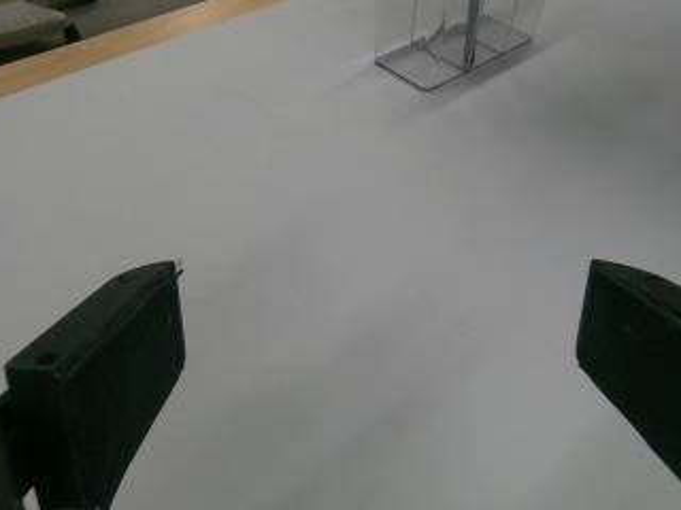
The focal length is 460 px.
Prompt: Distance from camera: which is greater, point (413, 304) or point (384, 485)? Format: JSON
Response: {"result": "point (413, 304)"}

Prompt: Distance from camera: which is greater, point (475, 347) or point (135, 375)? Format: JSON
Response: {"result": "point (475, 347)"}

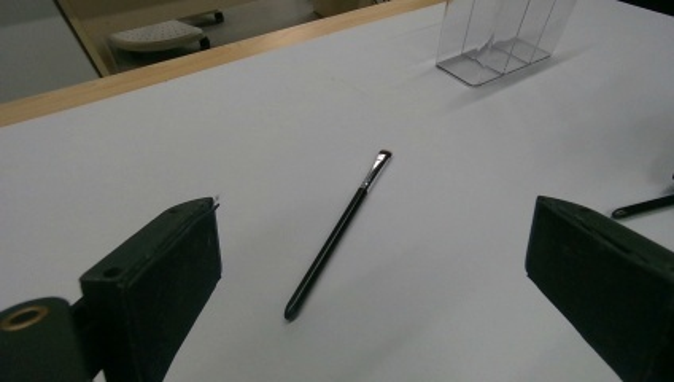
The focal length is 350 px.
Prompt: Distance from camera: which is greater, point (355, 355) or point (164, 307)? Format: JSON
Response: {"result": "point (355, 355)"}

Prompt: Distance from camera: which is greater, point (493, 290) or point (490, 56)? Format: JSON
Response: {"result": "point (490, 56)"}

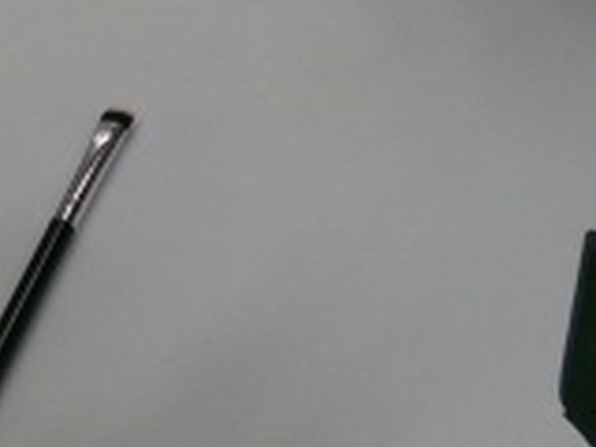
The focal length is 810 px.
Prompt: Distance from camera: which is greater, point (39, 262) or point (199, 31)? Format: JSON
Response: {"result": "point (199, 31)"}

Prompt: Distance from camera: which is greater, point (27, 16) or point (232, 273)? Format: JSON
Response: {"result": "point (27, 16)"}

